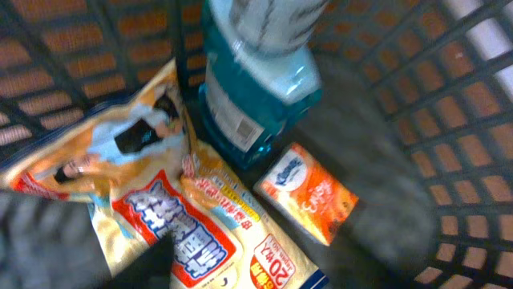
> Could you tell me the width of the orange packet? In centimetres, please. Answer in JSON.
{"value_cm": 5.0}
> Tell me: the orange packet or the cream snack bag seen at 129,163, which is nearer the camera? Answer in JSON.
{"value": "cream snack bag"}
> Work out how long the orange packet is. In centimetres, please. Answer in JSON.
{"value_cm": 7.4}
